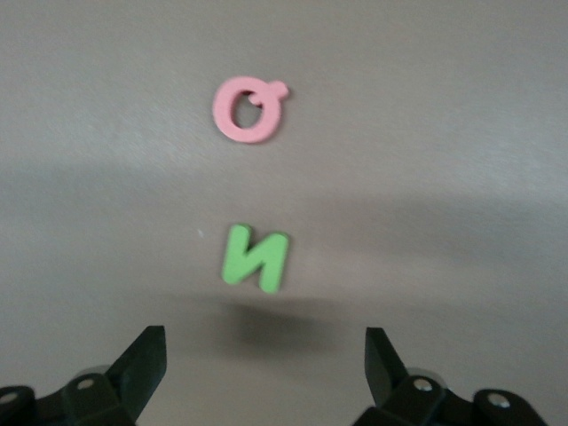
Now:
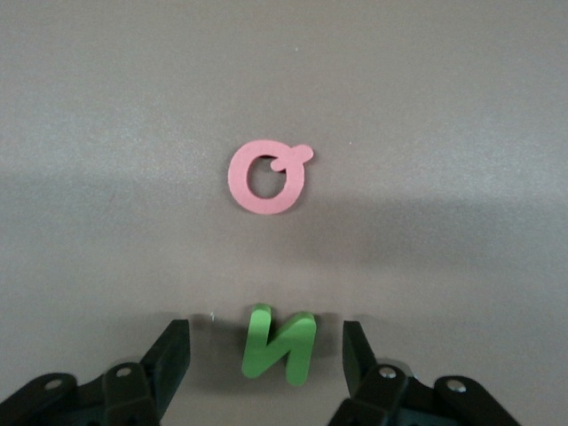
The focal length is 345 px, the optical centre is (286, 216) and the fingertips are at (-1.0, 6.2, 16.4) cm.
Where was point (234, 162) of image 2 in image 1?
[218, 96]
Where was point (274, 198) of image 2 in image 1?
[253, 128]
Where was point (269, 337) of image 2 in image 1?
[246, 250]
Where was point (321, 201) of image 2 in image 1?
[297, 134]
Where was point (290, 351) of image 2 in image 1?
[264, 262]
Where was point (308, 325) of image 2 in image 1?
[280, 240]
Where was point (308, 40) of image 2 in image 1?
out of view
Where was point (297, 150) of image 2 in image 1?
[273, 86]
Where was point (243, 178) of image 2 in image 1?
[226, 110]
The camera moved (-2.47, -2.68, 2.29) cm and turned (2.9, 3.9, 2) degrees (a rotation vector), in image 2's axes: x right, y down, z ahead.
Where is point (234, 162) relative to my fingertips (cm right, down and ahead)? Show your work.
Match in image 1: (218, 96)
Lens distortion: small
Without the rotation = (218, 96) rotated by (-2.9, -3.9, -2) degrees = (191, 116)
Shift in y = 116 - 162 = -46 px
Pixels from centre = 116 - 216 = -100 px
Depth = (focal length · move down - pixels from centre · move ahead) / shift = (345 · (-2.68) - (-100) · 2.29) / (-46) = (-924.6 - (-229)) / (-46) = -695.6 / (-46) = 15.1 cm
Right of the camera = (x - centre x) · depth / focal length = (234 - 286) · 15.1 / 345 = -2.3 cm
Down from the camera = (y - centre y) · depth / focal length = (162 - 216) · 15.1 / 345 = -2.4 cm
From the fingertips = (right, down, depth) - fingertips = (-2.3, -2.4, 15.1) - (-1.0, 6.2, 16.4) = (-1.3, -8.6, -1.3) cm
Between the fingers? no
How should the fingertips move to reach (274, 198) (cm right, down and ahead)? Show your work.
Match in image 1: (253, 128)
Lens distortion: small
Without the rotation = (253, 128) rotated by (-2.9, -3.9, -2) degrees = (227, 147)
Shift in y = 147 - 198 = -51 px
Pixels from centre = 147 - 216 = -69 px
Depth = (focal length · move down - pixels from centre · move ahead) / shift = (345 · (-2.68) - (-69) · 2.29) / (-51) = (-924.6 - (-158.01)) / (-51) = -766.59 / (-51) = 15.0 cm
Right of the camera = (x - centre x) · depth / focal length = (274 - 286) · 15.0 / 345 = -0.5 cm
Down from the camera = (y - centre y) · depth / focal length = (198 - 216) · 15.0 / 345 = -0.8 cm
From the fingertips = (right, down, depth) - fingertips = (-0.5, -0.8, 15.0) - (-1.0, 6.2, 16.4) = (0.5, -7.0, -1.4) cm
Between the fingers? no
